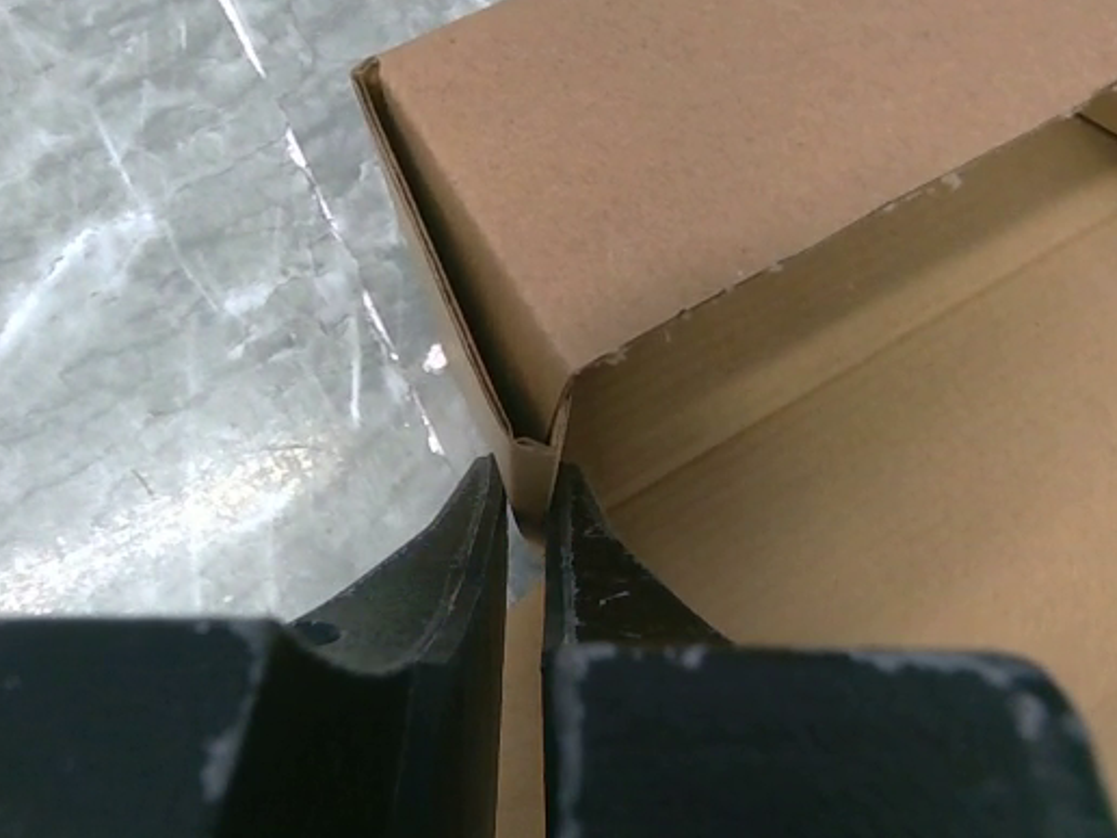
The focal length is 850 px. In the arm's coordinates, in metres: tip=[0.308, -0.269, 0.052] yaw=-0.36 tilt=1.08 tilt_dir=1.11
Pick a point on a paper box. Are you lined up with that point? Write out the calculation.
Paper box: pixel (789, 159)
Where the gripper would land if lowered vertically: (513, 491)
Gap right in the picture ≈ 0.032 m
Gap up in the picture ≈ 0.045 m
Picture right, in the arm's axes = (cos(yaw), sin(yaw)) = (cos(-0.36), sin(-0.36)) = (0.936, -0.352)
Picture up, in the arm's axes = (-sin(yaw), cos(yaw)) = (0.352, 0.936)
Move = gap right · picture right + gap up · picture up = 0.032 · (0.936, -0.352) + 0.045 · (0.352, 0.936) = (0.046, 0.031) m
Goal = tip + move = (0.308, -0.269) + (0.046, 0.031) = (0.354, -0.238) m
Length of the move = √(0.046² + 0.031²) = 0.055 m
Lined up (within 0.02 m)? 0.055 ≥ 0.02, so no
